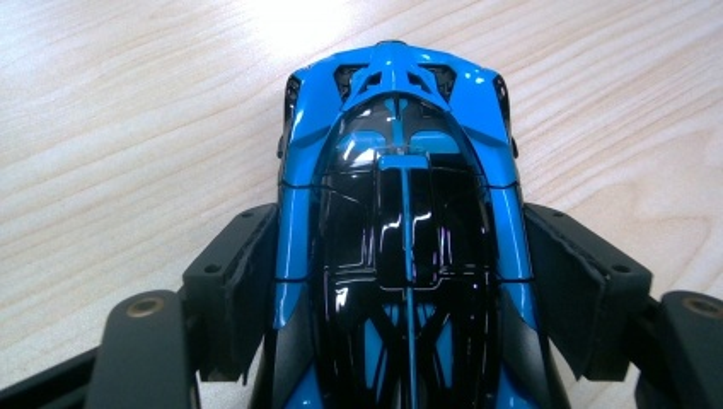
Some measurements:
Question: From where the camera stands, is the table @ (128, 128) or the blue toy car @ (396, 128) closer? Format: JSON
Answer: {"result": "blue toy car"}

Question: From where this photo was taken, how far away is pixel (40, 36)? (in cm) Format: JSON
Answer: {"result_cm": 15.2}

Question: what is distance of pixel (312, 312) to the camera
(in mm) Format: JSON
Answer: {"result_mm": 73}

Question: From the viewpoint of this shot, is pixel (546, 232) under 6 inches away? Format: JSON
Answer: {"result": true}

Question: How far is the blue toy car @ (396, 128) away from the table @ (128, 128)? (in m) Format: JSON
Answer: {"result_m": 0.103}

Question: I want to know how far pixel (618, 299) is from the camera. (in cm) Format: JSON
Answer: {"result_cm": 6.2}

